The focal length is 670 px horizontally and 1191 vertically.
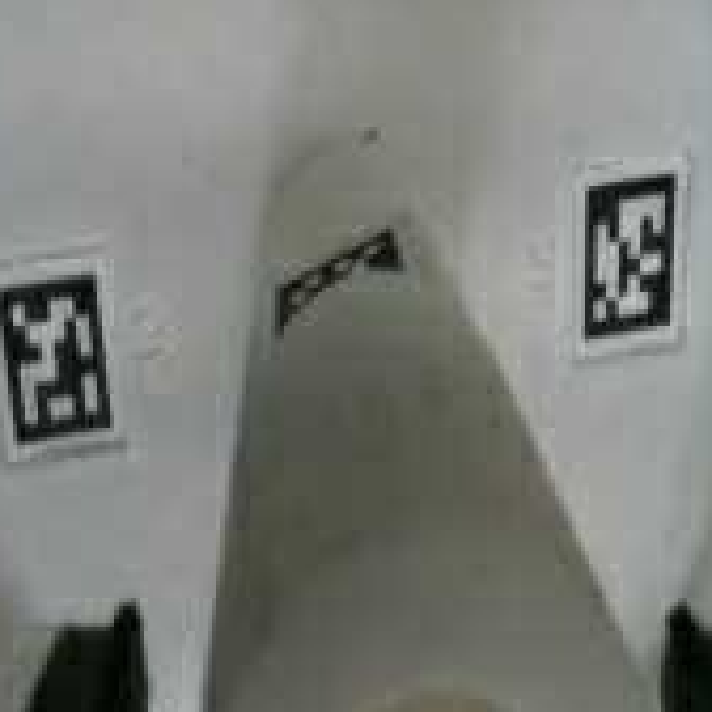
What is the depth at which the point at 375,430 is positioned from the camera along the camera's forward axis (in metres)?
0.066

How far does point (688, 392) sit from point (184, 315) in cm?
11.7

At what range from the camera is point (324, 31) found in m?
0.135

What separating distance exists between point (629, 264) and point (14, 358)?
134mm

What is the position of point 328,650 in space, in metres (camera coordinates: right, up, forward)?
(-0.002, -0.014, 0.055)

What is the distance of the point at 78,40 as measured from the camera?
0.131 metres

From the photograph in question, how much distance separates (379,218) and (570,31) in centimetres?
5.3

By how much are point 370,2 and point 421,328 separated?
6.7 centimetres

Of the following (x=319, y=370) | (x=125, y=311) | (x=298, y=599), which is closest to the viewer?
(x=298, y=599)

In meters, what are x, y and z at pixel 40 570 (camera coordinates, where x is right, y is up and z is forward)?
(-0.071, -0.027, 0.152)

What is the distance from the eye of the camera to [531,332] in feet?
0.499

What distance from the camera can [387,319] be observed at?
81 mm

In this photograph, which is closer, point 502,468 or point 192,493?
point 502,468

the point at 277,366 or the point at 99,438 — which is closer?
the point at 277,366

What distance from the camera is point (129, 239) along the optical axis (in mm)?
140

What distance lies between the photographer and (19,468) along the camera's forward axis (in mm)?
147

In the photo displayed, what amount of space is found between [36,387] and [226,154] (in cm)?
5.0

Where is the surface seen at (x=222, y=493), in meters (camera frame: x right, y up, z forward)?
(-0.030, -0.018, 0.153)

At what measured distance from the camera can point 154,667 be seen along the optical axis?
0.160 meters

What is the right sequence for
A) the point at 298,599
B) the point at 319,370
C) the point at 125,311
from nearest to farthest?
the point at 298,599 < the point at 319,370 < the point at 125,311

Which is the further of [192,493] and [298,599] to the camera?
[192,493]

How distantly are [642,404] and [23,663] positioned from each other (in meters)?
0.133

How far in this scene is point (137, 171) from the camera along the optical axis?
0.449 feet
